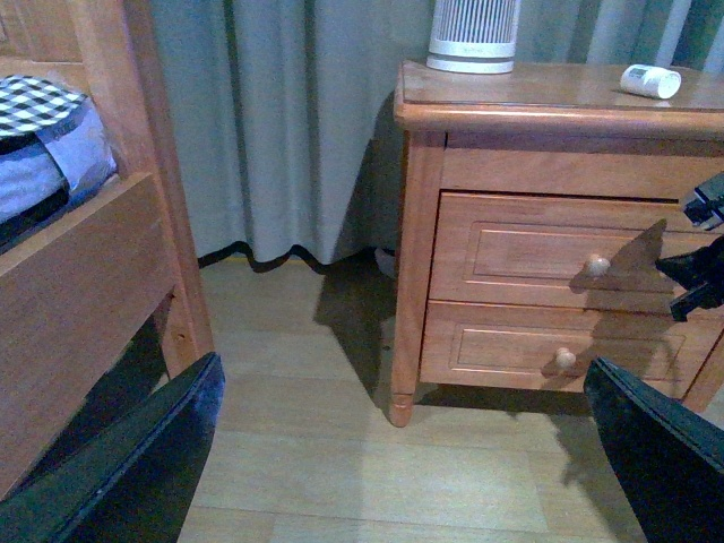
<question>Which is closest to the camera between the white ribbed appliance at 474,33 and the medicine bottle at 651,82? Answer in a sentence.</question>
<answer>Weighing the white ribbed appliance at 474,33 against the medicine bottle at 651,82 for camera distance, the nearer is the medicine bottle.</answer>
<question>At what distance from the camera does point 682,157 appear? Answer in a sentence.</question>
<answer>Relative to the camera, point 682,157 sits at a depth of 0.444 m.</answer>
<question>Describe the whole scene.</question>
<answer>A reddish-brown wooden cabinet stands on a pale wood floor, with a white ribbed appliance and a small white bottle on its side on top. Behind it hangs a grey-blue curtain with a black cable running along its base, and on the left is a wooden frame with blue and checkered fabric. Two dark gripper fingers reach in from the bottom corners.</answer>
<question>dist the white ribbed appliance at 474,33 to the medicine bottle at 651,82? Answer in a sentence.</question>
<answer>In the real scene, the white ribbed appliance at 474,33 and the medicine bottle at 651,82 are separated by 0.244 m, point to point.</answer>
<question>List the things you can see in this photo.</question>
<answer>A wooden cabinet with drawers, a white ribbed appliance, a small white bottle lying on its side, a grey-blue curtain, a black cable, a wooden bed frame with bedding, and dark gripper fingers.</answer>
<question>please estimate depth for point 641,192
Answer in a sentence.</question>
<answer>From the lens, point 641,192 is about 0.467 m away.</answer>
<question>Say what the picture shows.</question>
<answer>The picture shows a wooden cabinet with round drawer knobs standing in front of a grey-blue curtain, beside a wooden frame holding fabric.</answer>
